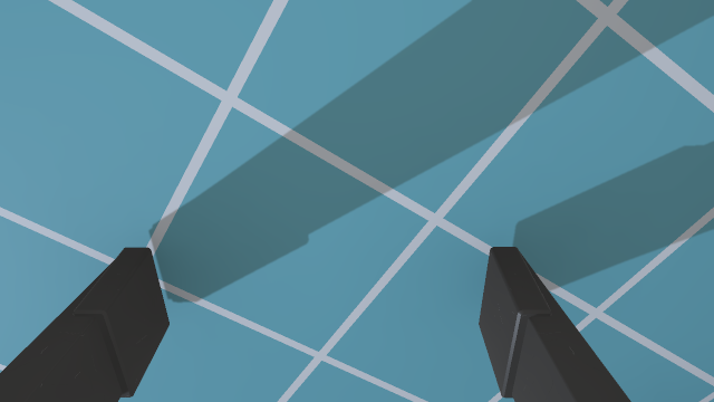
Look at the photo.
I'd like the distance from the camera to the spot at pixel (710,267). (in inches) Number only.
4.9
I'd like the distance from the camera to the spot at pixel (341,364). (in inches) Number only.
5.5
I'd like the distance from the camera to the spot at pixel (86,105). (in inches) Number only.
4.0
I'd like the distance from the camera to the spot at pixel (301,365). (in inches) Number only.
5.6
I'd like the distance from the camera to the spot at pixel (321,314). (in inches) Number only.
5.2
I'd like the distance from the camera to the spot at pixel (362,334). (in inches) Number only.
5.3
